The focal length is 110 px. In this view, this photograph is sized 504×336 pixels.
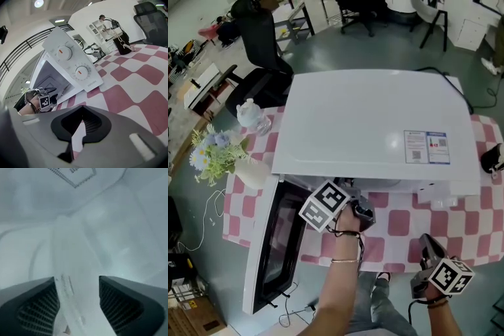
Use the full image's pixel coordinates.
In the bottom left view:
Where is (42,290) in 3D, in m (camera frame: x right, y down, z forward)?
(-0.029, 0.028, 0.077)

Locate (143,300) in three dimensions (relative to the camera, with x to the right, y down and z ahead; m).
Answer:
(0.035, 0.030, 0.062)

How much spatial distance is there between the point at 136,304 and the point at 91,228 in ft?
0.754

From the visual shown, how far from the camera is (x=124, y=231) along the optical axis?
0.856ft

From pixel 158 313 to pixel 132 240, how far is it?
240mm

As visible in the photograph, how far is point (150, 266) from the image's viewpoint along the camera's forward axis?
0.269m

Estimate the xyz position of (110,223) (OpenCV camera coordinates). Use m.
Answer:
(0.067, -0.069, 0.260)

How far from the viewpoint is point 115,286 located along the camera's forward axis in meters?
0.081

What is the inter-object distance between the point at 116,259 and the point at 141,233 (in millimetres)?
93

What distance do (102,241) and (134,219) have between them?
10.0cm

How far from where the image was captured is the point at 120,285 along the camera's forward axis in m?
0.082

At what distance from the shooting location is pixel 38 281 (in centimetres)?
9.2

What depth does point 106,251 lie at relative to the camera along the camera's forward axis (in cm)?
28.9

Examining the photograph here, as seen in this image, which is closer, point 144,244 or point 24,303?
point 24,303

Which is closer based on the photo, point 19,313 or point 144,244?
point 19,313

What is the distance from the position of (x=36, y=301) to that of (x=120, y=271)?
0.265 meters

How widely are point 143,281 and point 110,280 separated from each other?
0.236m

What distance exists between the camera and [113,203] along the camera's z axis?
23.8cm

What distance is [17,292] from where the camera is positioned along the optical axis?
70mm

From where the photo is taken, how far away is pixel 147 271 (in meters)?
0.275

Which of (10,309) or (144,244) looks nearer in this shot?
(10,309)
